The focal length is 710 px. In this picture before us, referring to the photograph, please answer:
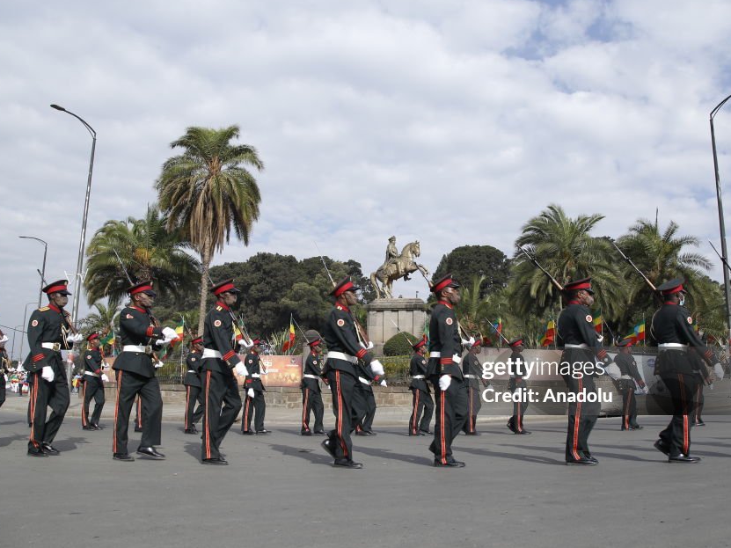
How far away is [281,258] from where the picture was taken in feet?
233

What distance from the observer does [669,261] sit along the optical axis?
29733 millimetres

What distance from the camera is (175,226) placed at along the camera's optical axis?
31164 mm

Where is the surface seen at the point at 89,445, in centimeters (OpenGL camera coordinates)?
(-383, -238, -989)

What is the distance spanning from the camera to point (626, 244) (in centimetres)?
3079

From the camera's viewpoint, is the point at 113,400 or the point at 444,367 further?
the point at 113,400

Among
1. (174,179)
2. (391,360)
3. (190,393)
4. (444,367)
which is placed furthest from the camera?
(174,179)

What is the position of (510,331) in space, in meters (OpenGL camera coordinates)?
(8.05, -3.17, -39.09)

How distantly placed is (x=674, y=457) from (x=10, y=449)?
26.4 ft

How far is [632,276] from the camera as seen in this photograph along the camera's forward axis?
31683 mm

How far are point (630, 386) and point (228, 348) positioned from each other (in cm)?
805

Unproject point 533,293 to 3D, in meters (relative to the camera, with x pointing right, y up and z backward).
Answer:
(6.95, -0.80, -29.13)

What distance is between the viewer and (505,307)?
142 ft

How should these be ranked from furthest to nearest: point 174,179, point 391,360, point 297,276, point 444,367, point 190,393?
point 297,276
point 174,179
point 391,360
point 190,393
point 444,367

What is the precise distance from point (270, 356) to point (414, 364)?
9.92m

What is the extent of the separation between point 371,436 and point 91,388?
17.7 feet

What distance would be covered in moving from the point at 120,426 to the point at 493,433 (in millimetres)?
7014

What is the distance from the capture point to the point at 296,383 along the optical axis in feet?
72.9

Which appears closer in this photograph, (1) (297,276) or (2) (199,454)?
(2) (199,454)

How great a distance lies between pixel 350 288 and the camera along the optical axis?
8.29 m

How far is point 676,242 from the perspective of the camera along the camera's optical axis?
29797 mm

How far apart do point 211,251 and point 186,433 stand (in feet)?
62.9
